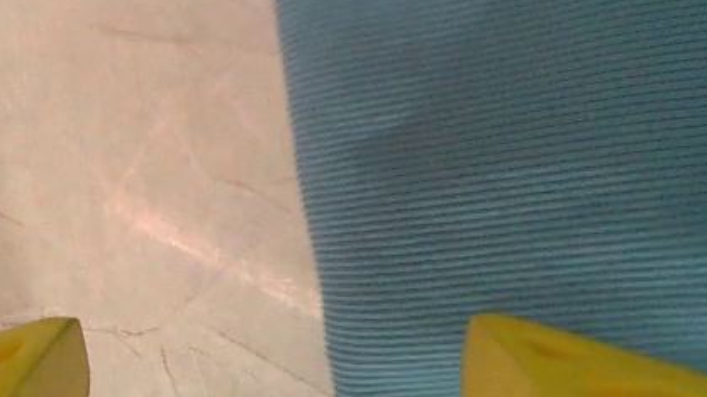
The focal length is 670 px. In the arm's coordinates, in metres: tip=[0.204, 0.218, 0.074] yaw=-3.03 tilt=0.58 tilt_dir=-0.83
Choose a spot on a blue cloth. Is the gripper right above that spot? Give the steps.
Blue cloth: pixel (524, 31)
Spot straight below the gripper: (346, 278)
Gap right in the image ≈ 0.033 m
Gap up in the image ≈ 0.048 m
Image right, in the arm's axes = (cos(yaw), sin(yaw)) = (cos(-3.03), sin(-3.03)) = (-0.994, -0.111)
Image up, in the arm's axes = (-sin(yaw), cos(yaw)) = (0.111, -0.994)
Move = gap right × image right + gap up × image up = 0.033 × (-0.994, -0.111) + 0.048 × (0.111, -0.994) = (-0.027, -0.051) m
Goal = tip + move = (0.204, 0.218) + (-0.027, -0.051) = (0.177, 0.167) m
Distance to move = √((-0.027)² + (-0.051)²) = 0.058 m
Lined up (within 0.02 m)? 0.058 ≥ 0.02, so no
